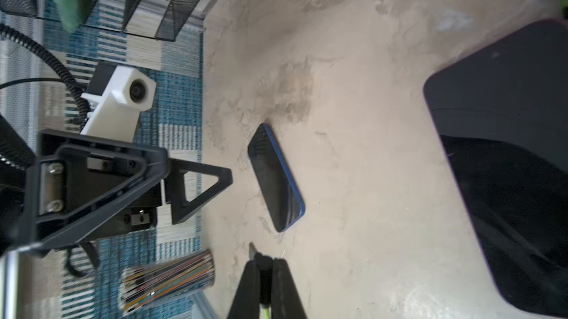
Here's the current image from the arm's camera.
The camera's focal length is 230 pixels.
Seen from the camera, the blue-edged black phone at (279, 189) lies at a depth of 33.0 cm.
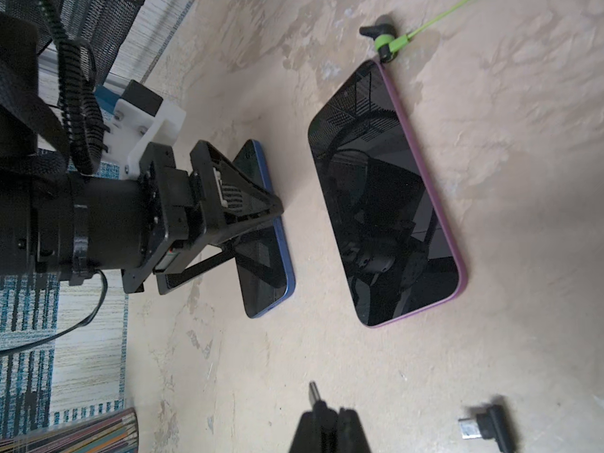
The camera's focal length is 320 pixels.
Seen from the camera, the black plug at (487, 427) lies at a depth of 14.5 cm.
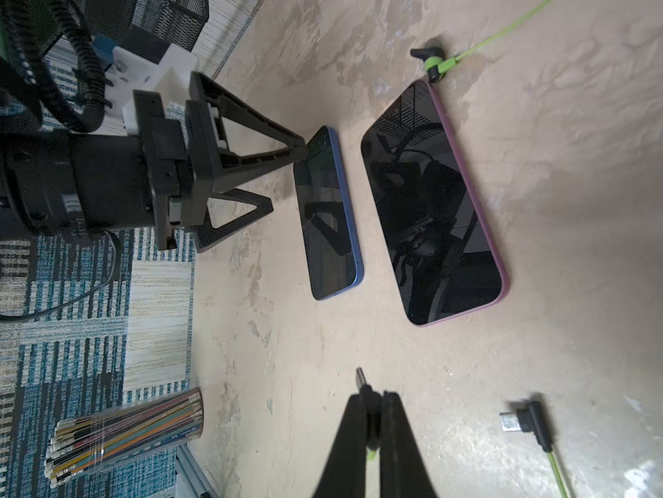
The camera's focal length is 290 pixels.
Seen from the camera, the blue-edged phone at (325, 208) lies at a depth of 27.9 cm.
